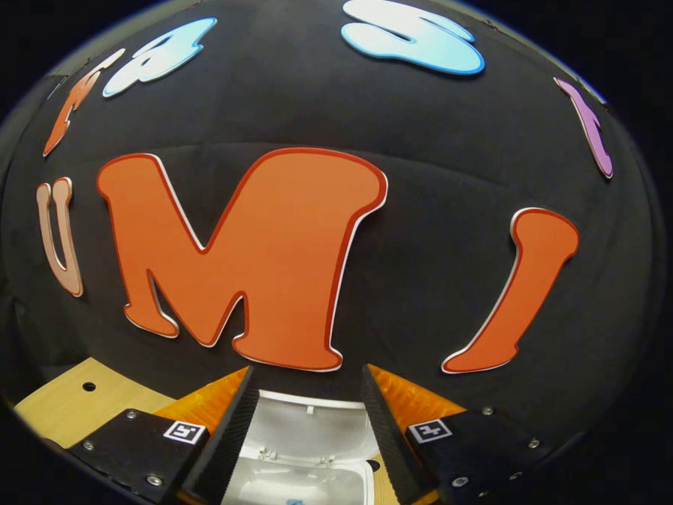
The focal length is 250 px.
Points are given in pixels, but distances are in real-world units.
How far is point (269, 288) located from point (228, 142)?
6.79 inches

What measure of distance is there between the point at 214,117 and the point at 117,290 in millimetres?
312

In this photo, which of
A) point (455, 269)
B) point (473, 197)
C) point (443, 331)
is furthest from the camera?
point (443, 331)

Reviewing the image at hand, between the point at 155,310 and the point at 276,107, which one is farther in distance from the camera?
the point at 155,310

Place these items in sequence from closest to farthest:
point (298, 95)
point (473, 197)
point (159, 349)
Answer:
point (298, 95) → point (473, 197) → point (159, 349)

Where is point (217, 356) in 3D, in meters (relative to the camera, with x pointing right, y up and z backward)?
(-0.164, -0.167, -0.280)

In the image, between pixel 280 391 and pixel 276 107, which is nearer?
pixel 276 107

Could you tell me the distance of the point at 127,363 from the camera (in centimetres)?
34.5

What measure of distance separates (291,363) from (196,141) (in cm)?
31.6

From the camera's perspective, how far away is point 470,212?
21.4 centimetres

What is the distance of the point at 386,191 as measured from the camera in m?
0.208

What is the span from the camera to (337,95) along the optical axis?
0.184 m

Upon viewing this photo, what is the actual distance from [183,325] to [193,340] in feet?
0.112

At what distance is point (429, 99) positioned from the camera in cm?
18.4

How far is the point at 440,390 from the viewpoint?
1.005 feet

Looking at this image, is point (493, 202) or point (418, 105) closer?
point (418, 105)

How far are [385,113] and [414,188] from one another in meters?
0.088

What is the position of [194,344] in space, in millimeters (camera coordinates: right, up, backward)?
(-199, -147, -273)

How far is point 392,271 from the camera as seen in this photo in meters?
0.233

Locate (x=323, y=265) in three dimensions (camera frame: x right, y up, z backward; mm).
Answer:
(-12, -14, -226)

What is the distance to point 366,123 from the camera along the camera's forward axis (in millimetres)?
192

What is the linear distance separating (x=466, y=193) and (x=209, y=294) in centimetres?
29.7

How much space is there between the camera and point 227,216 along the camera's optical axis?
20.9cm
